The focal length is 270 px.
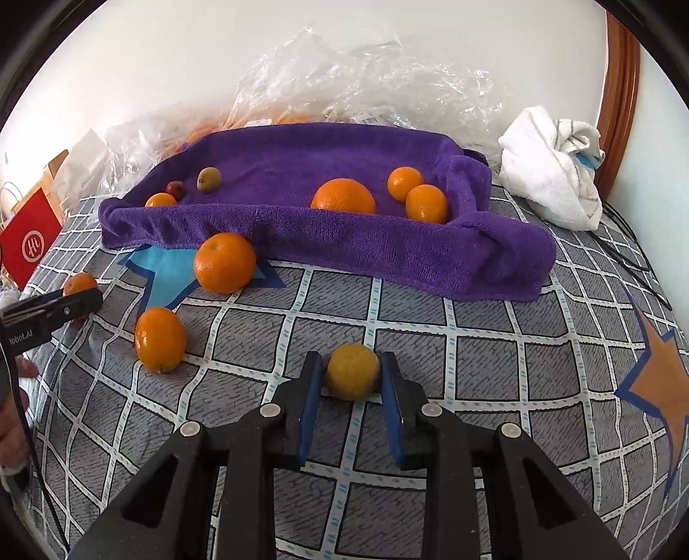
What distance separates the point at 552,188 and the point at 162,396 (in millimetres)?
335

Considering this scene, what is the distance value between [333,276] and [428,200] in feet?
0.273

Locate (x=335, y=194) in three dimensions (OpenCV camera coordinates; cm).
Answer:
(-0.9, -6.1, 15.4)

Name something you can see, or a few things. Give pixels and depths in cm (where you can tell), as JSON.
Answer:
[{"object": "red fruit", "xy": [175, 188], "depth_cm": 22.1}, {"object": "red box", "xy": [30, 245]}, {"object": "green-brown fruit", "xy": [209, 178], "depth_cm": 21.9}, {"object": "small yellow fruit", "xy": [352, 377], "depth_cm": 10.4}, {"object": "purple towel", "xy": [327, 241], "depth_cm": 15.2}]

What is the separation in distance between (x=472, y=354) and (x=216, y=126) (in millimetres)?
493

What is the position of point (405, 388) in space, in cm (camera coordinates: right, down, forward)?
(1.9, 3.3, 8.7)

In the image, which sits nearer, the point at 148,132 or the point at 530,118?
the point at 530,118

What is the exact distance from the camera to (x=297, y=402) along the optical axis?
0.261ft

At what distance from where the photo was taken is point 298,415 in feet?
0.240

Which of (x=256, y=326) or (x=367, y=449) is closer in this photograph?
(x=367, y=449)

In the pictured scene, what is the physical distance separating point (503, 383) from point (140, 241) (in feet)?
0.978

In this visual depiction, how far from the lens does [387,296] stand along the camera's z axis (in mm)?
150

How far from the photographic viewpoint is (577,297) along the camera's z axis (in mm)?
143

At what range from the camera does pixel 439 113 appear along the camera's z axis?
1.000ft

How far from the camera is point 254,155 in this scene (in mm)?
289

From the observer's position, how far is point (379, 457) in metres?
0.095

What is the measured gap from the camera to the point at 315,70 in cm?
30.0

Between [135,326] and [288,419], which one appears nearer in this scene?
[288,419]
